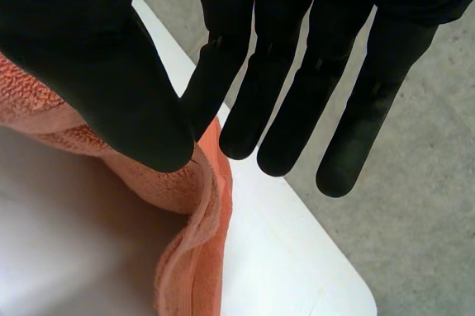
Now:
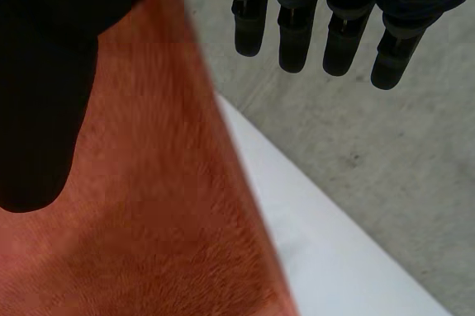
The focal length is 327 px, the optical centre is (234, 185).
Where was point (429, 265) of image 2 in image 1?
[311, 189]
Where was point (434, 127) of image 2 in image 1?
hidden
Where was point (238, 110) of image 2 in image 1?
[187, 53]
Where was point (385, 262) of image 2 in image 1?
[280, 184]
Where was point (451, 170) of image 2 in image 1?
[333, 121]
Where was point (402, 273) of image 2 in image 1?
[292, 193]
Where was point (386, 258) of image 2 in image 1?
[282, 182]
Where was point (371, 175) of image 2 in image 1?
hidden
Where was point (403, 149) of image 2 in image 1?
hidden
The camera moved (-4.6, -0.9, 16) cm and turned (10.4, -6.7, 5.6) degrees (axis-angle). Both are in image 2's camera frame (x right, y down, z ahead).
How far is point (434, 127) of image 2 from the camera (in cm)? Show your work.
Match in image 1: hidden, so can't triangulate
Depth by eye ≈ 44.4 cm
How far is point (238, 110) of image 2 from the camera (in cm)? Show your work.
Match in image 1: (187, 53)
Lens distortion: small
Without the rotation = (187, 53) rotated by (-10.4, 6.7, -5.6) degrees = (218, 122)
Disparity in x = 218 - 238 = -20 px
Pixels from centre = 218 - 234 = -16 px
Depth = (focal length * move right - pixels from centre * move ahead) / disparity = (327 * (-4.6) - (-16) * 16) / (-20) = (-1504.2 - (-256)) / (-20) = -1248.2 / (-20) = 62.4 cm
